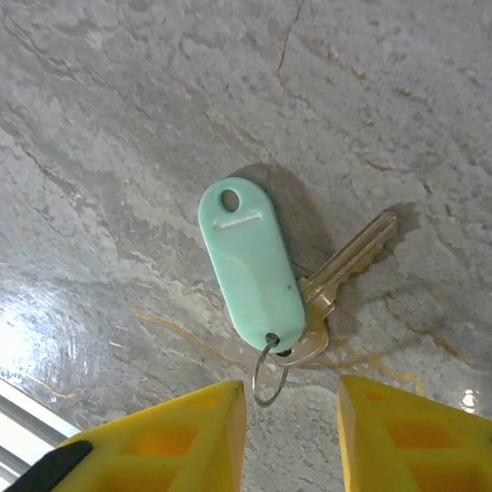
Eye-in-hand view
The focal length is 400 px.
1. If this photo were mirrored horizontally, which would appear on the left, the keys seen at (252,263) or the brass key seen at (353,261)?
the brass key
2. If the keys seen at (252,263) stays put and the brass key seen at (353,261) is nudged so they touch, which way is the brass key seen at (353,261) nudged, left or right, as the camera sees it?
left
